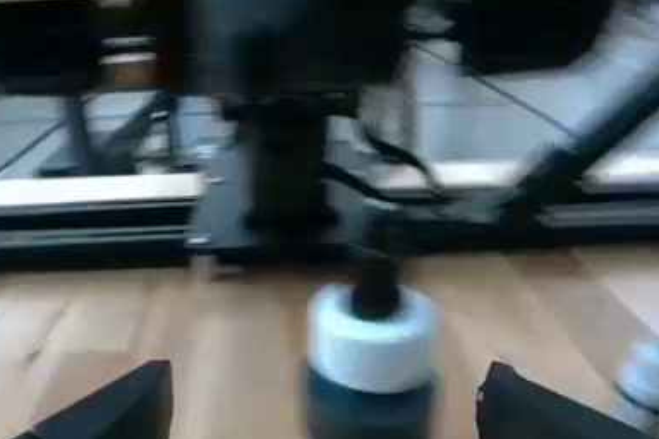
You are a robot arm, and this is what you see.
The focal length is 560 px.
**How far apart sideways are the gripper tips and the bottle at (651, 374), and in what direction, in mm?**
right: 123 millimetres

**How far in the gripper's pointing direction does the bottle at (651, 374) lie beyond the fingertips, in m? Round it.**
0.08 metres

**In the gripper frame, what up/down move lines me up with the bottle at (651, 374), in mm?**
down: 39 millimetres

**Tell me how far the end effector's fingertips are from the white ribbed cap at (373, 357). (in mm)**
16 millimetres

